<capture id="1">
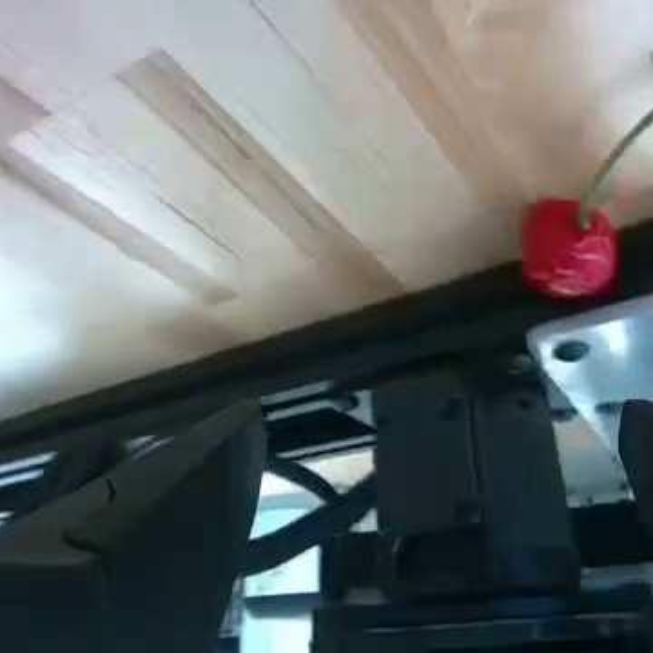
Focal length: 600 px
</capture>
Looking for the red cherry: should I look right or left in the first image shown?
right
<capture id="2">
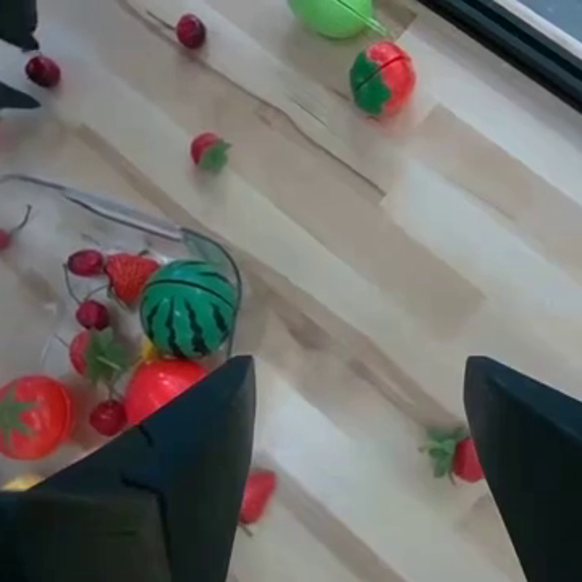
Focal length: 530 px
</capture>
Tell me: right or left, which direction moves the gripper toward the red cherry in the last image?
left
